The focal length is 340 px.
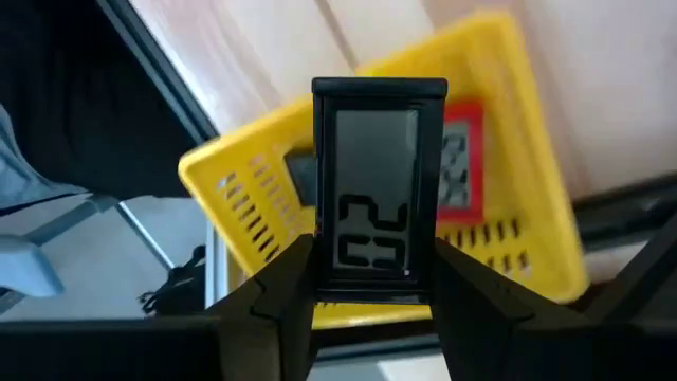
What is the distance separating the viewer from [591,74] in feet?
0.479

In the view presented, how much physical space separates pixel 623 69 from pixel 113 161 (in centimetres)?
58.7

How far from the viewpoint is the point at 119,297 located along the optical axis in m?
1.527

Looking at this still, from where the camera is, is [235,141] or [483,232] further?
[483,232]

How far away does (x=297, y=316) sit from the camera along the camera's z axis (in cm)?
7.3

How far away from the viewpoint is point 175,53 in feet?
0.667

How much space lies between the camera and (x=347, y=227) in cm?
9.5

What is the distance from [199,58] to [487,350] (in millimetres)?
205

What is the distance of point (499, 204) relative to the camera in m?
0.180

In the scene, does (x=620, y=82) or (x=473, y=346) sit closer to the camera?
(x=473, y=346)

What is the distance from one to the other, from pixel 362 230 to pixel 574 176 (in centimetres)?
13.2

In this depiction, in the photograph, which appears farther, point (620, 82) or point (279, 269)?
point (620, 82)

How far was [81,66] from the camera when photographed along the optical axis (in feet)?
1.556

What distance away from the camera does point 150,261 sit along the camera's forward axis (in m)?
1.377

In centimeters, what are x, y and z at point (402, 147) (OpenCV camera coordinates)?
(1.6, -1.2, 8.9)

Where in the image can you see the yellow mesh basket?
(249, 174)

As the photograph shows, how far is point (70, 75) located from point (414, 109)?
0.562 meters

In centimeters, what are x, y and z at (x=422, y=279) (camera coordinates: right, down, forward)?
(2.3, 2.5, 9.6)
